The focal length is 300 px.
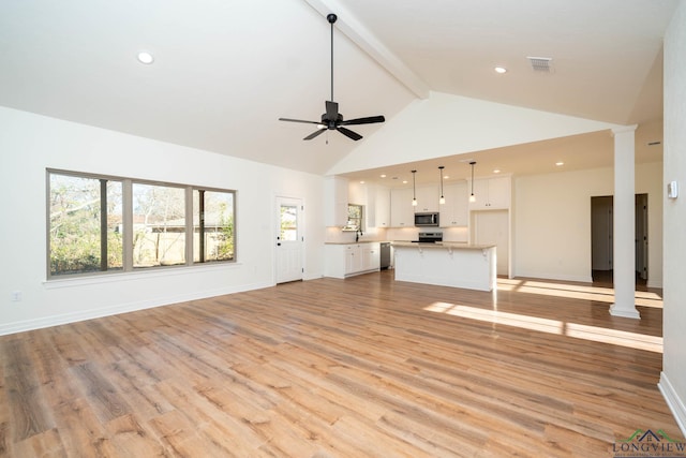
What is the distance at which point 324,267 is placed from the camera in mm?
8180

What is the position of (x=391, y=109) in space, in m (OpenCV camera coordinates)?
(0.96, -2.34, 5.92)

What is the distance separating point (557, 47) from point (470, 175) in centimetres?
506

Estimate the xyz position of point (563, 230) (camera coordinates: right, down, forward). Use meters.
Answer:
(5.39, 0.03, 7.35)

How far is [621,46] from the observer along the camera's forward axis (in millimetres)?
2543

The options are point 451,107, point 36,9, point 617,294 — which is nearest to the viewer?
point 36,9

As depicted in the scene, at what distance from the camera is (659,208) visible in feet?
20.4

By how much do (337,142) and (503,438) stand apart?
19.1 ft

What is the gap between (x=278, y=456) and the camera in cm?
168

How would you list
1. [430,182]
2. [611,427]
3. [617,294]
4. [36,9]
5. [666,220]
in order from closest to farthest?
[611,427], [666,220], [36,9], [617,294], [430,182]

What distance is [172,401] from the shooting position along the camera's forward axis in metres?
2.22

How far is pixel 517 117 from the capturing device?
15.7 ft

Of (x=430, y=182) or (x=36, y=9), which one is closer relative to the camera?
(x=36, y=9)

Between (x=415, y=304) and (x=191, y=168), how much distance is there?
15.2ft

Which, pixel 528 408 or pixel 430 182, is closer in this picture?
pixel 528 408

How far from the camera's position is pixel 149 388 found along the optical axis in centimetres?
239

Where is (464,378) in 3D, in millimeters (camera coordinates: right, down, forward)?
(1022, 1252, 2525)

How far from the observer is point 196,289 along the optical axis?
218 inches

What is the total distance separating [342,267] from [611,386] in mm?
5918

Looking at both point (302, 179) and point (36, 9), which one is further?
point (302, 179)

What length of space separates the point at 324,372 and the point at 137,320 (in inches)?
125

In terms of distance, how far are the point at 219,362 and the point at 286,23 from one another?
3.80 m

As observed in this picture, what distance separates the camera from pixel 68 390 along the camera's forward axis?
2377 millimetres
